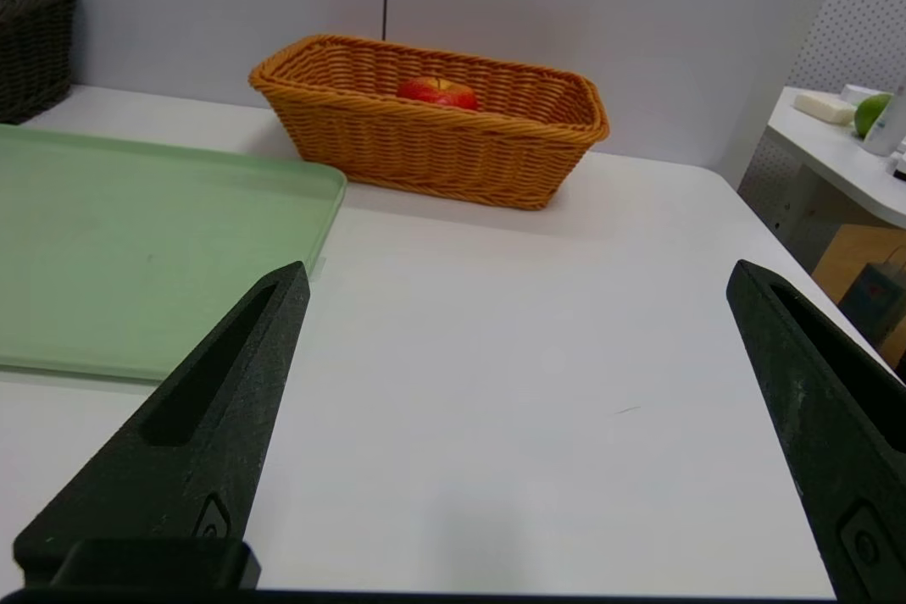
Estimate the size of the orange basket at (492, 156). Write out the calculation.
Real size ≈ 25.5 cm
Edge pixels: (264, 95), (588, 147)
Size in pixels = √((588 - 264)² + (147 - 95)²) = 328 px
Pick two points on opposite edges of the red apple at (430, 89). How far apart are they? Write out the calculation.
Real size ≈ 6.7 cm
Edge pixels: (402, 84), (476, 97)
Size in pixels = √((476 - 402)² + (97 - 84)²) = 75 px
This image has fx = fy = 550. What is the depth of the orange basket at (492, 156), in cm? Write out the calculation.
Depth = focal length × real size / size in pixels = 550 × 25.5 / 328 = 42.8 cm
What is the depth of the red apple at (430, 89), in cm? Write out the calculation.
Depth = focal length × real size / size in pixels = 550 × 6.7 / 75 = 49.1 cm
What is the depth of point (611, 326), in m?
0.37
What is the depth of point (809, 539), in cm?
25.5
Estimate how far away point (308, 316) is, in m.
0.34
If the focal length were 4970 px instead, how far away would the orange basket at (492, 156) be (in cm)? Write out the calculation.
Depth = focal length × real size / size in pixels = 4970 × 25.5 / 328 = 386.4 cm
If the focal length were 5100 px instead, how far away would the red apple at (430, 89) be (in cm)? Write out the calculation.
Depth = focal length × real size / size in pixels = 5100 × 6.7 / 75 = 455.6 cm
